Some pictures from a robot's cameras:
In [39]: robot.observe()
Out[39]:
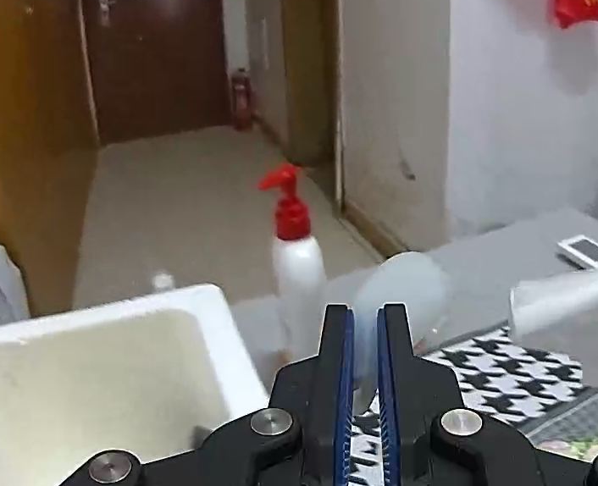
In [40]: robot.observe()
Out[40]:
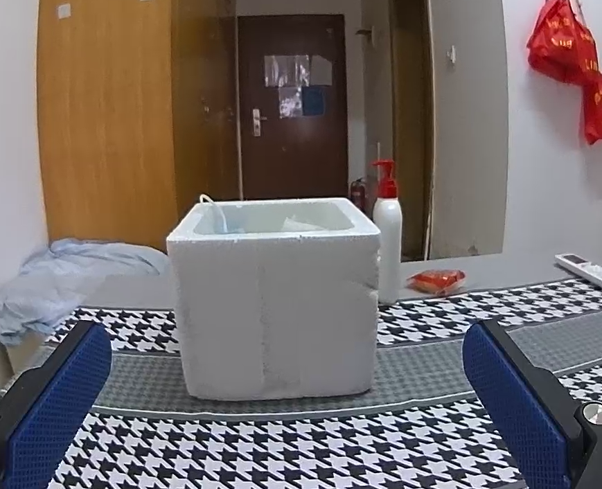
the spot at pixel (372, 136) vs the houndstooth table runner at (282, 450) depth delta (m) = 3.33
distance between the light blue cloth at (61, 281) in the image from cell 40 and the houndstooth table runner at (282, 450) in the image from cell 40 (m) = 1.24
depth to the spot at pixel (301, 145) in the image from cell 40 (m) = 3.98
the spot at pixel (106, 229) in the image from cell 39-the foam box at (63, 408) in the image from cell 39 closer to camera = foam box at (63, 408) in the image from cell 39
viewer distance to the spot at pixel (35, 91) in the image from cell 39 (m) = 1.76
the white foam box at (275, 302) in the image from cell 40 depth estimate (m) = 0.35
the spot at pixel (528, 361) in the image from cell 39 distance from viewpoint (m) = 0.45
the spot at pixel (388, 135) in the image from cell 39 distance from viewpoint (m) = 1.81
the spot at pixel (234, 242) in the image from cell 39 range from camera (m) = 2.27
